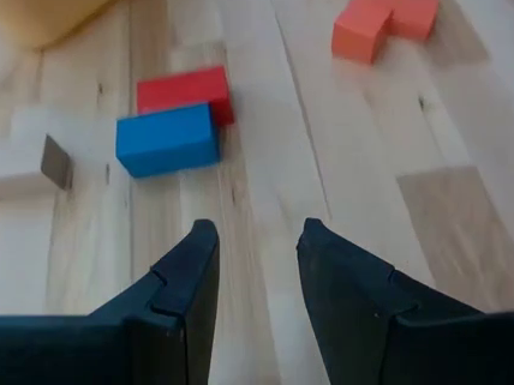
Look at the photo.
planar end effector move to the red block seen at 183,89	left by 3.5 cm and up by 2.0 cm
forward gap from fingertips along the gripper's pointing direction to the red block seen at 183,89	15.9 cm
required lateral move for the blue block seen at 167,139	left
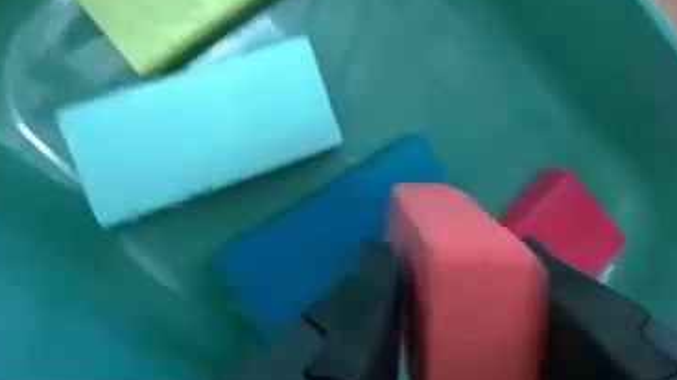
planar end effector move to the light teal bar	left by 5.8 cm and up by 1.0 cm
forward gap from fingertips along the gripper's pointing direction to the small red block seen at 563,220	5.7 cm
required lateral move for the blue block seen at 301,244	left
